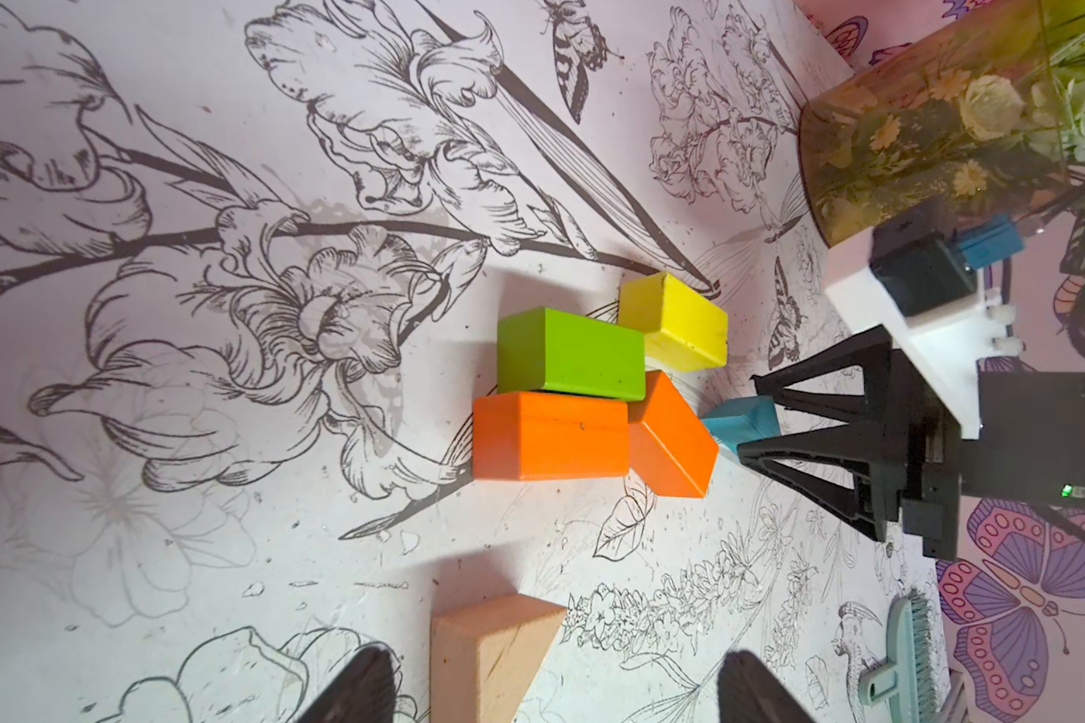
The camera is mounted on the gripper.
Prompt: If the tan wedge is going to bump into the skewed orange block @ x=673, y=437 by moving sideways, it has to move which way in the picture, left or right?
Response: right

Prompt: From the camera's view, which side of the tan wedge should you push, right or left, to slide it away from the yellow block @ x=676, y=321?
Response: right

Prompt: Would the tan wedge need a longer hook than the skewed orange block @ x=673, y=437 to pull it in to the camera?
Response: no

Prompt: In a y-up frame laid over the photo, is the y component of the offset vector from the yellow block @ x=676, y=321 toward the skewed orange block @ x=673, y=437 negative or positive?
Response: negative

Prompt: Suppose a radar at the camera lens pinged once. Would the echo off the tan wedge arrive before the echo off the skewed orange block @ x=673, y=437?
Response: yes

